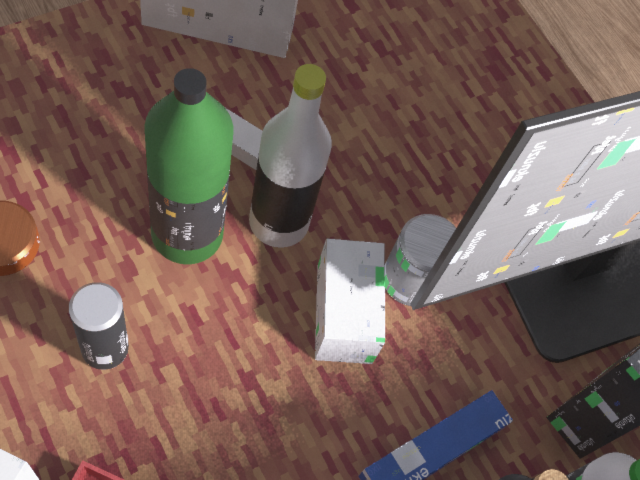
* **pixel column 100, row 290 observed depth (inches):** 36.0
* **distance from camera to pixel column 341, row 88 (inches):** 48.5
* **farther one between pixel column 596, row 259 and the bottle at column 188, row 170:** pixel column 596, row 259
